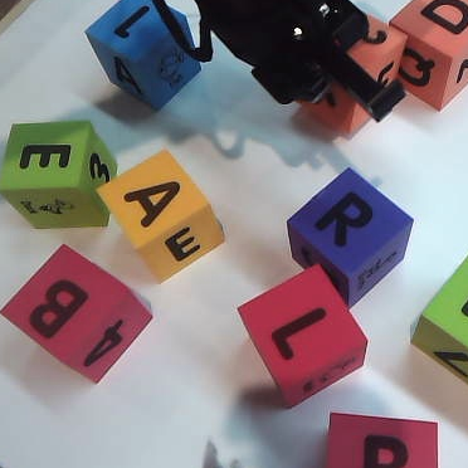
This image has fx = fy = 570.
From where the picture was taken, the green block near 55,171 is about 35 centimeters away.
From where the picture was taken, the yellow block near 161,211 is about 33 centimeters away.
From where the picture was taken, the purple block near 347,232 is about 31 centimeters away.
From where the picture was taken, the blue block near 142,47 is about 38 centimeters away.
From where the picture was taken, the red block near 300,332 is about 29 centimeters away.
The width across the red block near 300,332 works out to 5 centimeters.
